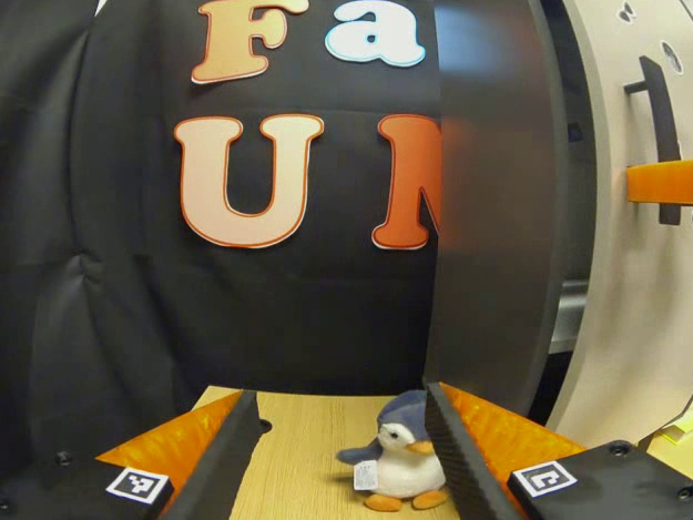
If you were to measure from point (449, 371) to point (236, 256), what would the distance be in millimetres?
498

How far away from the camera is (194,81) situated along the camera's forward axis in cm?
66.6

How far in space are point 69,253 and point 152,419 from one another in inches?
21.46

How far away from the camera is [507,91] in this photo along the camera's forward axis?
31.6 centimetres

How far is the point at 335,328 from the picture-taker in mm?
761

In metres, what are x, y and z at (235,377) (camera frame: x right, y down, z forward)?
(-0.272, 0.337, 0.812)

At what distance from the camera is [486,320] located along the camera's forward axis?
1.289 feet

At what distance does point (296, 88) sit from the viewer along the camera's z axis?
68.1cm

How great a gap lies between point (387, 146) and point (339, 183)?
13.2 centimetres

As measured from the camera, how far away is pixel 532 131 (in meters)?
0.280

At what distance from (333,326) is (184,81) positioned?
2.390ft

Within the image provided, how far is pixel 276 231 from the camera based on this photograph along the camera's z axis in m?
0.719

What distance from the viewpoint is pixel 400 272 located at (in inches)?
28.87

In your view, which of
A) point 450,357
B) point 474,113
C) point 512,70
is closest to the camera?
point 512,70

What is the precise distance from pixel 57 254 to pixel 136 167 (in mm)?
301

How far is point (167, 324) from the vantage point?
2.648 ft

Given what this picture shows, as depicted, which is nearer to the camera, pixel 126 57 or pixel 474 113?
pixel 474 113

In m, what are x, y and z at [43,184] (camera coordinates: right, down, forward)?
(-0.645, -0.168, 0.535)

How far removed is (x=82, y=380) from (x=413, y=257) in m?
0.823

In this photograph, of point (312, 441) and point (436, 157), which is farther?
point (436, 157)

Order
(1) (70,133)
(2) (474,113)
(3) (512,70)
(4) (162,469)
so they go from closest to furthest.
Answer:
(4) (162,469) → (3) (512,70) → (2) (474,113) → (1) (70,133)

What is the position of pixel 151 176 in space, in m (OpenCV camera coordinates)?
(-0.456, -0.214, 0.718)

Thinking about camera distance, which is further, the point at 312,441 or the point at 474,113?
the point at 312,441
